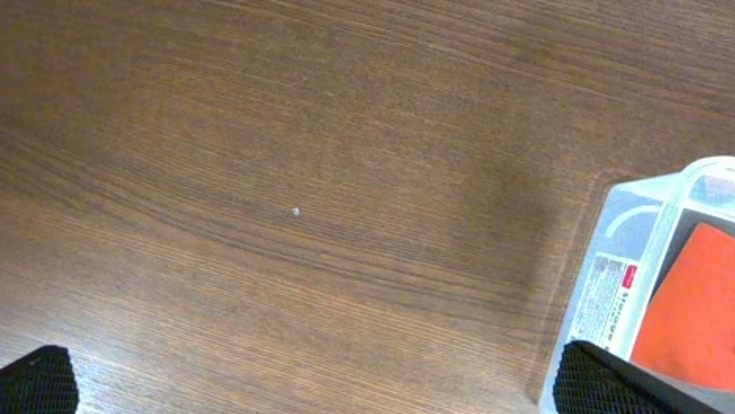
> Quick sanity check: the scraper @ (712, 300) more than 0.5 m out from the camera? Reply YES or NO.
NO.
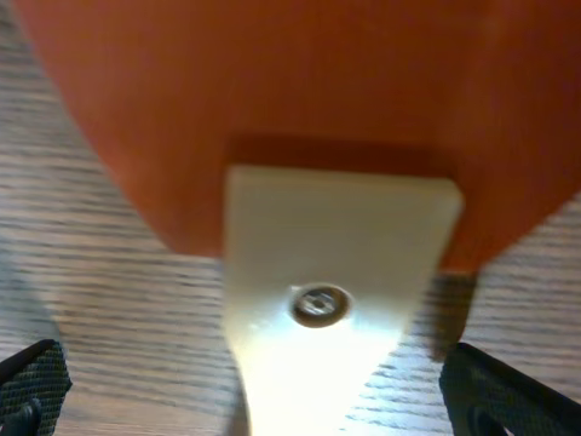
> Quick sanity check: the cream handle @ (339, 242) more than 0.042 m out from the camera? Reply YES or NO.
YES.
